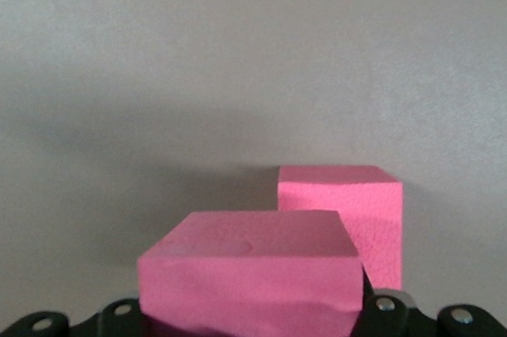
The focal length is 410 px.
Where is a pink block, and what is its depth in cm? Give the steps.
Position in the image: (242, 286)
Opposite edges: (139, 288), (363, 288)
Span in the image = 363 - 139 = 224 px
Physical span ~ 6.1 cm
Depth = focal length * physical span / span in the image = 410 * 6.1 / 224 = 11.2 cm
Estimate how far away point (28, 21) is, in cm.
25.3
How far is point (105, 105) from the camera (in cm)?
25.3
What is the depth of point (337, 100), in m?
0.254
